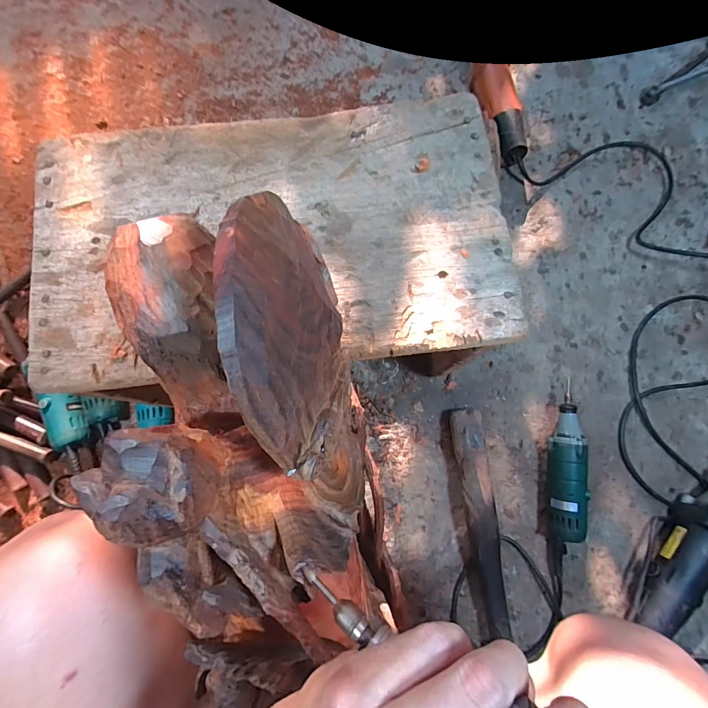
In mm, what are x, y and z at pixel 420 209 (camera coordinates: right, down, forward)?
(60, -129, 332)

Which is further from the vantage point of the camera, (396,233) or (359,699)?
(396,233)

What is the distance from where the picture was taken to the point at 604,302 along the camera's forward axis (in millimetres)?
616

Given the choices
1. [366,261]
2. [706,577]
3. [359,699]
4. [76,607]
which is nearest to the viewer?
[359,699]

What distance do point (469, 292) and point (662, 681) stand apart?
26.7 cm

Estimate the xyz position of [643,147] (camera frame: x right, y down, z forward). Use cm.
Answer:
(50.8, -36.3, 65.0)

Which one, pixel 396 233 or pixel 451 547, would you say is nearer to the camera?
pixel 396 233

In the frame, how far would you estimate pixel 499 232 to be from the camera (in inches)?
12.81

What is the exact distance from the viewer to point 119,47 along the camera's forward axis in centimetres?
72.4

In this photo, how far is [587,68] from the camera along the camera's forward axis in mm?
688

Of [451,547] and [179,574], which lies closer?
[179,574]

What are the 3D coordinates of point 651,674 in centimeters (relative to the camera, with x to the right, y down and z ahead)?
(16.3, 17.6, 20.3)

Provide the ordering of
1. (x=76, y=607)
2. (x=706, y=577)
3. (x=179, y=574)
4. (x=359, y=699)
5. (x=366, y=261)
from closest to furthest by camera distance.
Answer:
(x=359, y=699) → (x=179, y=574) → (x=76, y=607) → (x=366, y=261) → (x=706, y=577)

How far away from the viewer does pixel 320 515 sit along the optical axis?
21.7cm

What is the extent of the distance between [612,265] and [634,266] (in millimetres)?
33

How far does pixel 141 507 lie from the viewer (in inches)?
5.68

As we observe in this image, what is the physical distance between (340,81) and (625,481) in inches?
33.89

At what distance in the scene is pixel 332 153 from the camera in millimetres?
344

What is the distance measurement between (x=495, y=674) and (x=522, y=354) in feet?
1.800

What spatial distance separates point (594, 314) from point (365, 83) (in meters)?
0.595

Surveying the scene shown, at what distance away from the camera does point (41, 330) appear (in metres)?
0.314

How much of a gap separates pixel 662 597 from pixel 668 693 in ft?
1.427

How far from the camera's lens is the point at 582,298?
2.035 feet
